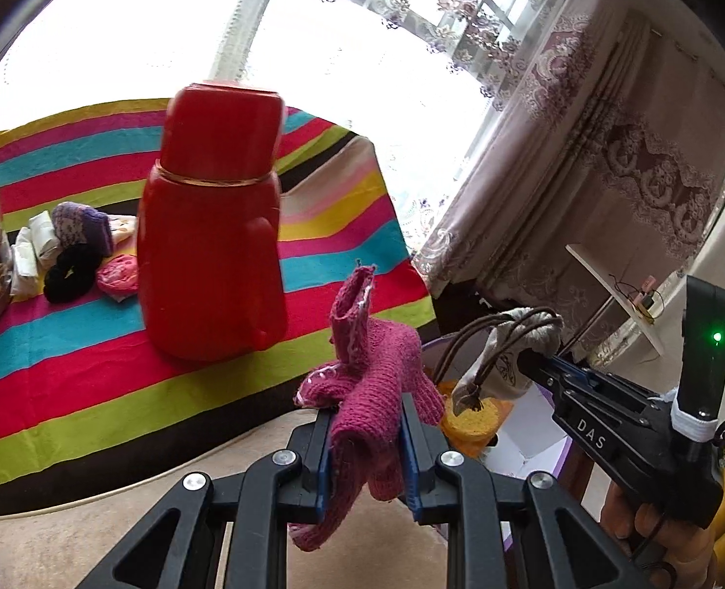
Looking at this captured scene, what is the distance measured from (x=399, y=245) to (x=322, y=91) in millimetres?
538

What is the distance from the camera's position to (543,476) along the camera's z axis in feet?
0.199

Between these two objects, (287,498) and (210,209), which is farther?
(210,209)

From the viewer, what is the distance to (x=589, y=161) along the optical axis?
1177 millimetres

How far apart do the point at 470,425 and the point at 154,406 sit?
0.344 meters

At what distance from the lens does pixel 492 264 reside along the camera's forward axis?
1754 mm

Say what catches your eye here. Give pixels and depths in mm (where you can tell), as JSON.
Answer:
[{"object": "magenta knit glove", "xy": [370, 400], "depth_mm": 91}, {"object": "tall red thermos", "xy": [214, 228], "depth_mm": 179}, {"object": "striped tablecloth", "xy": [78, 375]}]

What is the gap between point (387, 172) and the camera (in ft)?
3.425

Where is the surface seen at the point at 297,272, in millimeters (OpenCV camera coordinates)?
(-87, -30, 399)

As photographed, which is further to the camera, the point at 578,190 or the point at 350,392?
the point at 578,190

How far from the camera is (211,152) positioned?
0.156 meters

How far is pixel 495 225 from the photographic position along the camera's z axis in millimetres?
1421

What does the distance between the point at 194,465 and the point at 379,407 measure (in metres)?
0.189

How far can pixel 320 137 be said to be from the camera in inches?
20.71

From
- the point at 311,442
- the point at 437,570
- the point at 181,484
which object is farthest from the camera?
the point at 437,570

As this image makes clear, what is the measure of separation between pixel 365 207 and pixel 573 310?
1.797 meters

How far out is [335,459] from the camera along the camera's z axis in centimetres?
8.2

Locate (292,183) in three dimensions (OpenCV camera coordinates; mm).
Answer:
(-131, -209, 527)
